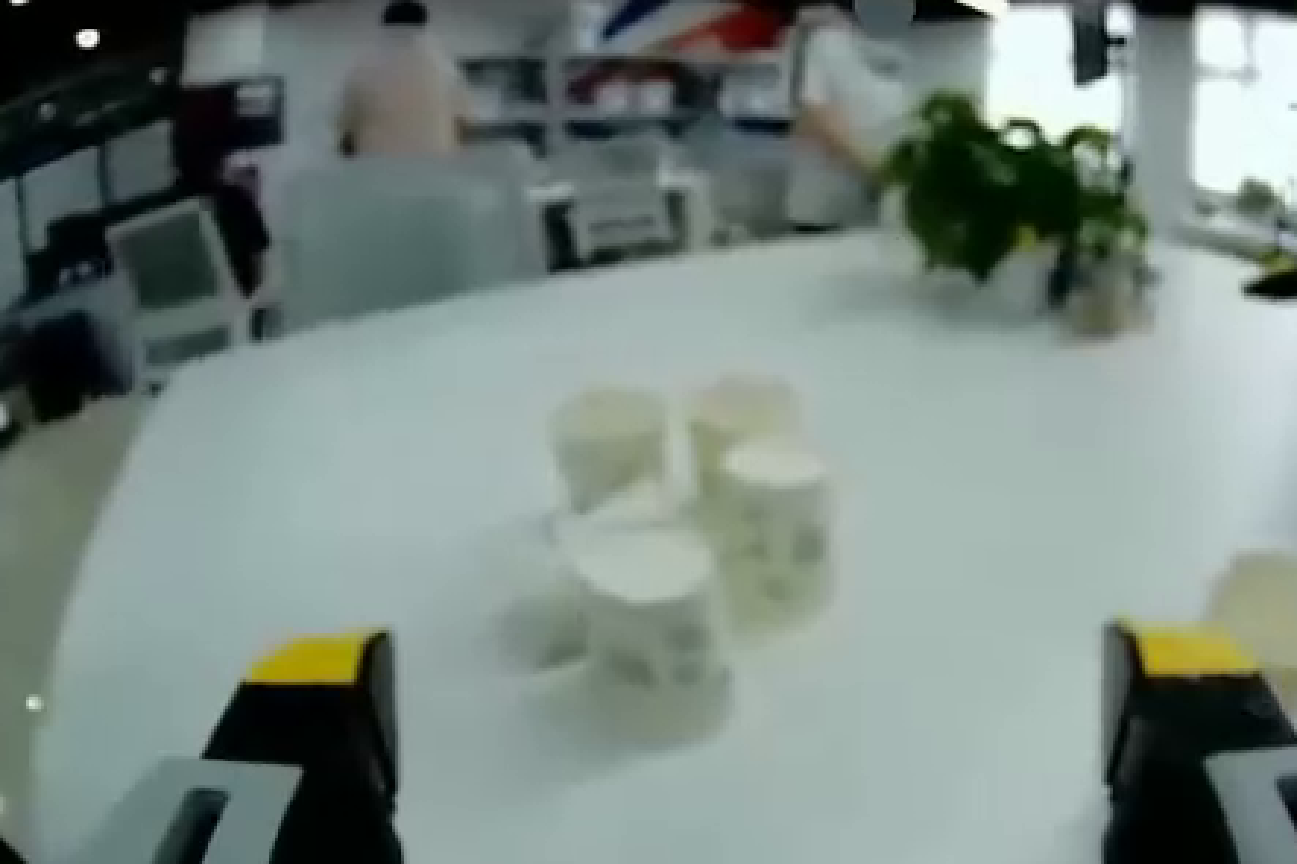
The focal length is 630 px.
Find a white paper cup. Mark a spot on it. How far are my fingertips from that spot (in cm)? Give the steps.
Where the fingertips would meet: at (717, 610), depth ~ 12.4 cm
White paper cup: at (604, 432), depth ~ 33.1 cm
Forward = object depth - fingertip depth = 33.1 - 12.4 = 20.7 cm
Right of the fingertips ~ -6.5 cm
Down from the fingertips ~ -1.7 cm
Straight-line distance = sqrt(forward**2 + right**2 + down**2) = sqrt(20.7**2 + (-6.5)**2 + (-1.7)**2) = 21.8 cm
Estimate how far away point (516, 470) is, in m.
0.45
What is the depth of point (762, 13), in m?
5.67
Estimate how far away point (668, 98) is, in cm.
538.9
